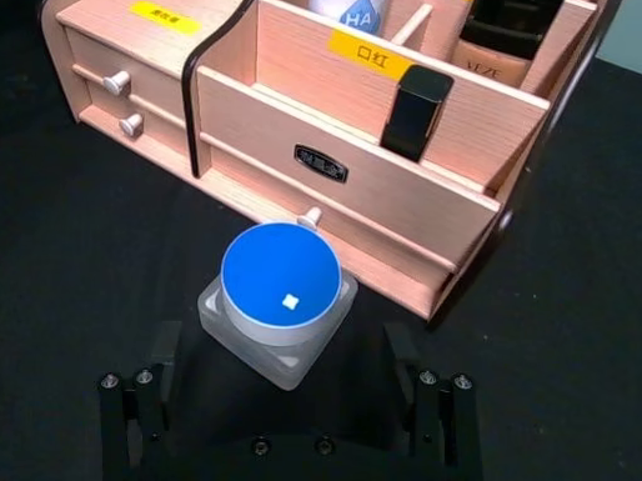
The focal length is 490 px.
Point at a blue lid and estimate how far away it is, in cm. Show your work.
Location: (280, 269)
Edges: (221, 274), (340, 274)
Size in pixels = 340 - 221 = 119 px
Real size ~ 5.2 cm
Distance from the camera = focal length * real size / size in pixels = 490 * 5.2 / 119 = 21.4 cm
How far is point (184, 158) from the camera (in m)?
0.33
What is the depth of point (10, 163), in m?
0.33
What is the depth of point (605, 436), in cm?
22.7
